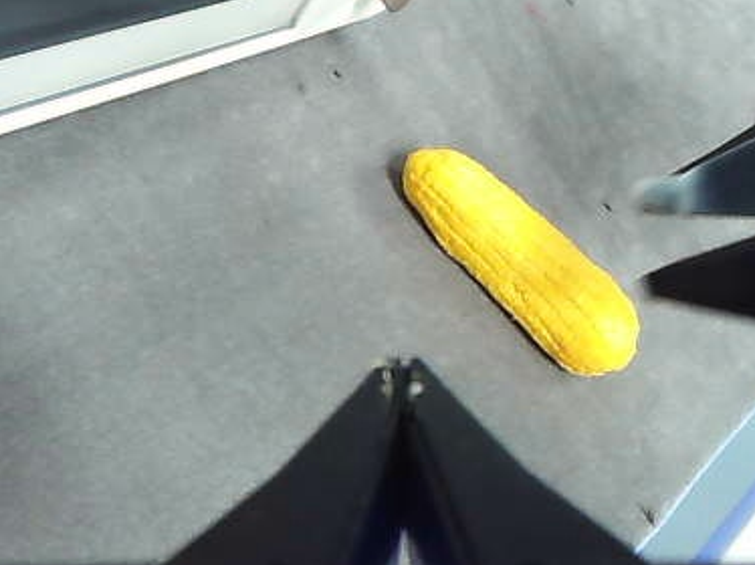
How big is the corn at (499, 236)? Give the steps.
True span ≈ 13.5 cm
Endpoints: (415, 152), (627, 363)
Apparent span = √((627 - 415)² + (363 - 152)²) = 299 px
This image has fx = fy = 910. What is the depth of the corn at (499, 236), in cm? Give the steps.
Depth = focal length × true span / apparent span = 910 × 13.5 / 299 = 41.1 cm
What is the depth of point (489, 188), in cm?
41.7
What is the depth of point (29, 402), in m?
0.31
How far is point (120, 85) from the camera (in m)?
0.36
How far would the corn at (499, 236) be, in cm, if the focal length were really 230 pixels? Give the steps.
Depth = focal length × true span / apparent span = 230 × 13.5 / 299 = 10.4 cm
